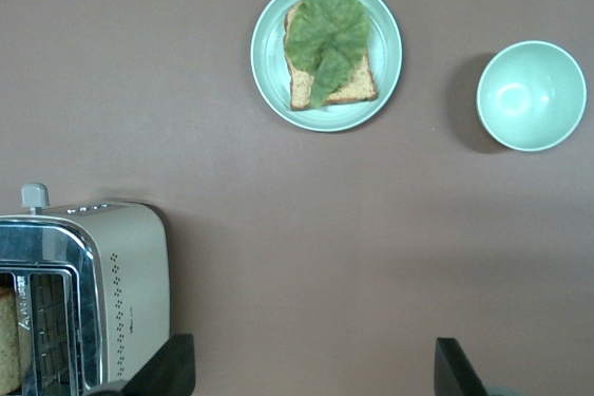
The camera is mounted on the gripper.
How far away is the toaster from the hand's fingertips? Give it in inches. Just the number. 13.8
